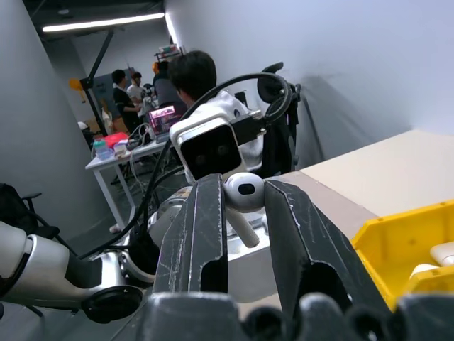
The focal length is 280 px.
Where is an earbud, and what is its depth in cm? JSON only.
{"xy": [245, 187], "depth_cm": 10.3}
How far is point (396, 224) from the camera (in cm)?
34.8
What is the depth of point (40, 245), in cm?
27.8
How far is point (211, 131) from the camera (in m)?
0.197
